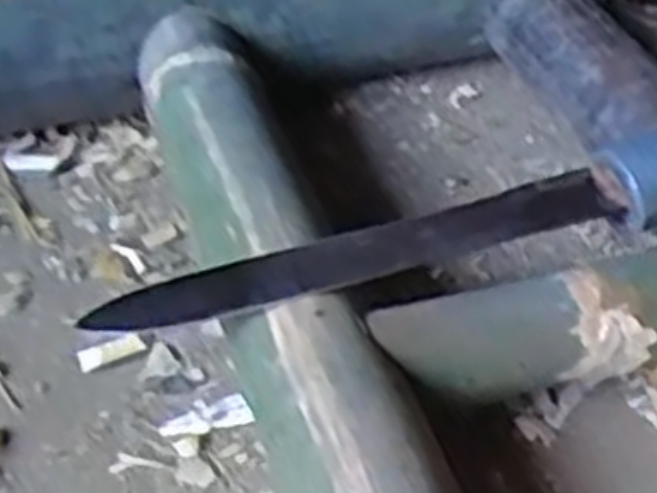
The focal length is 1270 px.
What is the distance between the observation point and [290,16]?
69.5 cm

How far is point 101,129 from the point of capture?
2.339 feet

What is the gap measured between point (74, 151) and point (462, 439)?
307 millimetres

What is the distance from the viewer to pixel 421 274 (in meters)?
0.489

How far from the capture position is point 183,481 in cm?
50.0

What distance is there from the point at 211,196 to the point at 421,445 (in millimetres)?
173

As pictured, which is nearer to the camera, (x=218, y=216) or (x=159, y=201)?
(x=218, y=216)

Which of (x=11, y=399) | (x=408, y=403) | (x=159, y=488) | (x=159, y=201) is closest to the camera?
(x=408, y=403)

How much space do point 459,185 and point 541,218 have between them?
15.4 cm

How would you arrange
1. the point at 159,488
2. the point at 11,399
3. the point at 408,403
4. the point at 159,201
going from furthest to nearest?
the point at 159,201, the point at 11,399, the point at 159,488, the point at 408,403

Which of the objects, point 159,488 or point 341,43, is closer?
point 159,488

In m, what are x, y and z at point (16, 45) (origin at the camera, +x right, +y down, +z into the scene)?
(-0.160, -0.103, 0.675)

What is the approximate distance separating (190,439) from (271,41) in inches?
10.11

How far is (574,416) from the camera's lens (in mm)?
510

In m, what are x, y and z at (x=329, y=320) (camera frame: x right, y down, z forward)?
(0.000, 0.027, 0.469)

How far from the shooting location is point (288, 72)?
0.706 m

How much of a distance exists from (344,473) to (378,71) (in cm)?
36.2

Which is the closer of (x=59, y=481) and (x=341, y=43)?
(x=59, y=481)

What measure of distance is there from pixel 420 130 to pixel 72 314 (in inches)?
8.57

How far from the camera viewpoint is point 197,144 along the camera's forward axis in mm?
568

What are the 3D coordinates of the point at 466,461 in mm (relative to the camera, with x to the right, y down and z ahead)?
(54, 84, 494)

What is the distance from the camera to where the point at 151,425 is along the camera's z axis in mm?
530

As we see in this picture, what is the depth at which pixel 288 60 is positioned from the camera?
2.299ft
